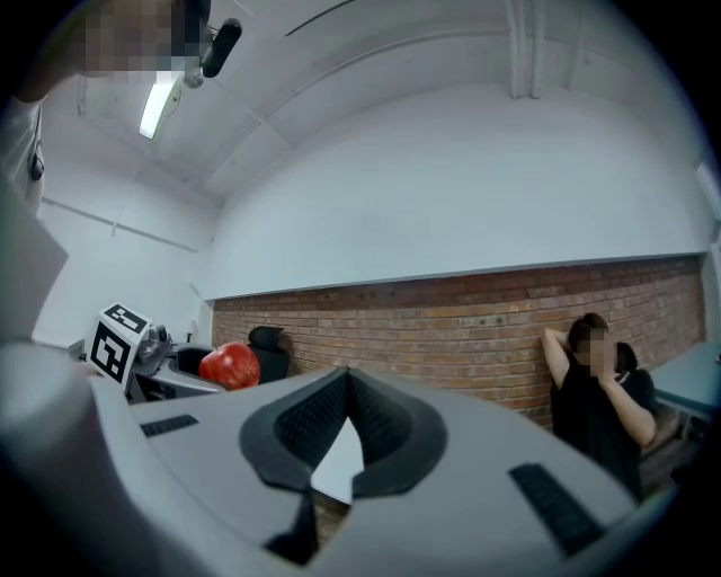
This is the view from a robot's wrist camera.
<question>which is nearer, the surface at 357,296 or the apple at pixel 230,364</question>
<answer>the apple at pixel 230,364</answer>
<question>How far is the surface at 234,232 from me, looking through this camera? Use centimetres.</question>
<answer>164.7 cm</answer>
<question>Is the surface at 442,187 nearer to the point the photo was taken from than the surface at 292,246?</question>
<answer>yes</answer>
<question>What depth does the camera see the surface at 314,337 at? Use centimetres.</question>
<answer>108.2 cm</answer>
